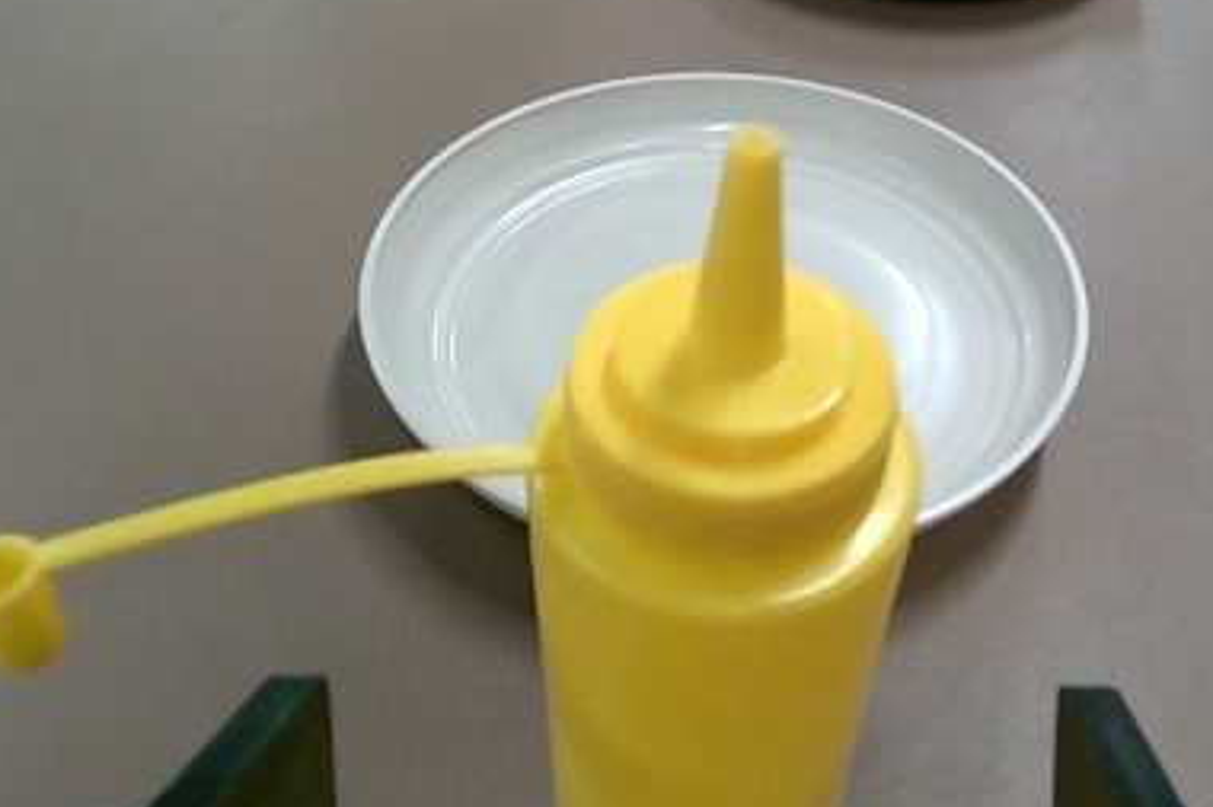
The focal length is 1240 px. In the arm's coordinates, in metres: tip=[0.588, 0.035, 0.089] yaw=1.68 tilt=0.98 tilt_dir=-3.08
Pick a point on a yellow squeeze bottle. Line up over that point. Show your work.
Yellow squeeze bottle: at (719, 594)
Where the gripper would land: (705, 713)
Offset right in the picture ~ 0.001 m
Offset up in the picture ~ -0.010 m (measured parallel to the ground, though from here the point appears above the landing spot)
Picture right, in the arm's axes = (cos(yaw), sin(yaw)) = (cos(1.68), sin(1.68)) = (-0.109, 0.994)
Picture up, in the arm's axes = (-sin(yaw), cos(yaw)) = (-0.994, -0.109)
Move = offset right * picture right + offset up * picture up = 0.001 * (-0.109, 0.994) + (-0.010) * (-0.994, -0.109) = (0.010, 0.002) m
Target = tip + move = (0.588, 0.035) + (0.010, 0.002) = (0.598, 0.037) m
Distance to move = sqrt(0.010**2 + 0.002**2) = 0.010 m
Already lined up (within 0.02 m)? 0.010 < 0.02, so yes
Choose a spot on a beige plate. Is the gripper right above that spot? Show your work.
Beige plate: at (987, 291)
Where the gripper would land: (705, 713)
Offset right in the picture ~ 0.078 m
Offset up in the picture ~ 0.183 m
Picture right, in the arm's axes = (cos(yaw), sin(yaw)) = (cos(1.68), sin(1.68)) = (-0.109, 0.994)
Picture up, in the arm's axes = (-sin(yaw), cos(yaw)) = (-0.994, -0.109)
Move = offset right * picture right + offset up * picture up = 0.078 * (-0.109, 0.994) + 0.183 * (-0.994, -0.109) = (-0.190, 0.058) m
Target = tip + move = (0.588, 0.035) + (-0.190, 0.058) = (0.398, 0.093) m
Distance to move = sqrt((-0.190)**2 + 0.058**2) = 0.199 m
Lined up (within 0.02 m)? 0.199 >= 0.02, so no
